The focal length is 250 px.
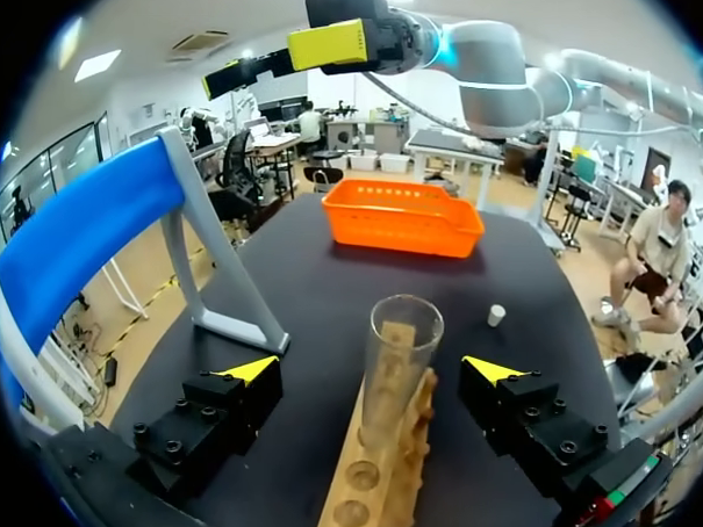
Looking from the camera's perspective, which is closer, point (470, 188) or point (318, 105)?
point (470, 188)

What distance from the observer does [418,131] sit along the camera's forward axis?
2.166 meters

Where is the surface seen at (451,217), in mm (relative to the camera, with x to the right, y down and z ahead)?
(221, -104, 511)

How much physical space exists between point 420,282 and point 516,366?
199 mm

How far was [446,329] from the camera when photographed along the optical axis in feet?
1.008

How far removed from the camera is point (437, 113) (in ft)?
13.183

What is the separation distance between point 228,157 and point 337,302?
1.287 metres

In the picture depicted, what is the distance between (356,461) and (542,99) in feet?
1.534

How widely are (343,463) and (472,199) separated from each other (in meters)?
3.201

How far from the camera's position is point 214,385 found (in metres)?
0.065

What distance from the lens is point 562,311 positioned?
303mm

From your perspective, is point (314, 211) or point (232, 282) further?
point (314, 211)

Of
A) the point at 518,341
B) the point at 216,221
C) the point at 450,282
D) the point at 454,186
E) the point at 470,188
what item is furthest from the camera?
the point at 470,188

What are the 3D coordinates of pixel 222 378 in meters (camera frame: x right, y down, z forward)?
(-0.046, 0.040, 0.072)

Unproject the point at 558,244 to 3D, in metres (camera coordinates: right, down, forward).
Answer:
(1.887, -0.195, 1.676)

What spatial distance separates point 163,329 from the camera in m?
1.237

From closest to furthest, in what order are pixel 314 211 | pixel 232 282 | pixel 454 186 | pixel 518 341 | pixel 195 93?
pixel 232 282, pixel 518 341, pixel 314 211, pixel 454 186, pixel 195 93

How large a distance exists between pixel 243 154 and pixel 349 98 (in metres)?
3.984

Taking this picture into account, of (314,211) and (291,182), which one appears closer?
(314,211)

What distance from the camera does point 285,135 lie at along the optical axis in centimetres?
205.5

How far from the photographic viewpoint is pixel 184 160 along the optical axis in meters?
0.163

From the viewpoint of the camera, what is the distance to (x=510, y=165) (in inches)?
149.73

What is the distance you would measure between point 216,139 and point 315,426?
4.884 m
